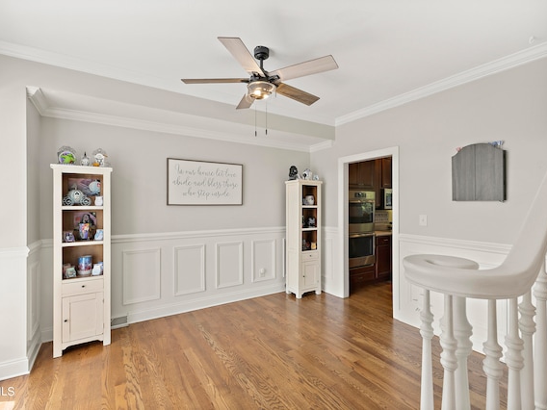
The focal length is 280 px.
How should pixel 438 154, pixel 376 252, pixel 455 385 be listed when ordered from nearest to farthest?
pixel 455 385 < pixel 438 154 < pixel 376 252

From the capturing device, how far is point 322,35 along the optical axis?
6.95 feet

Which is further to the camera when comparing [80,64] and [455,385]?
[80,64]

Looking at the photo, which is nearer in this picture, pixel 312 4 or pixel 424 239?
pixel 312 4

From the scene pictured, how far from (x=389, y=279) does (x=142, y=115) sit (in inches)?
182

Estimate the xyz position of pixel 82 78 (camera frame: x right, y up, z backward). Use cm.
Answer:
(-171, 113, -253)

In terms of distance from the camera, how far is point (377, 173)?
4983 millimetres

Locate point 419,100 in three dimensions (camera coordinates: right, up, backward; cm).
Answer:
(161, 115, -315)

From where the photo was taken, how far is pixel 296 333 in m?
2.99

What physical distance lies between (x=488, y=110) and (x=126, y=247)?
3.94 m

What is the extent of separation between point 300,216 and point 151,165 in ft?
6.90

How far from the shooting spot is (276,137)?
159 inches

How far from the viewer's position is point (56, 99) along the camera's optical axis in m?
2.60

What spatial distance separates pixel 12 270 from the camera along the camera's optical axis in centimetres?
224

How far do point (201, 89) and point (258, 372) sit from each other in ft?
9.19

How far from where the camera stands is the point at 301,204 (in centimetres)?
420

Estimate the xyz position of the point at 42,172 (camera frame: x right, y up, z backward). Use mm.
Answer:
(-2255, 315, -2775)

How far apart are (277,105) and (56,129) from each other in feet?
7.87

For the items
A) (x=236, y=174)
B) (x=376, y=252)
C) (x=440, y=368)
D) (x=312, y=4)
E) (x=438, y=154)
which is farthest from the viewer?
(x=376, y=252)

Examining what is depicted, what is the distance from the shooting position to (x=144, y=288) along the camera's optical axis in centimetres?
334

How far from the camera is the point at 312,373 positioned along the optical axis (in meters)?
2.29

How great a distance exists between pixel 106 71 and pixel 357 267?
416cm
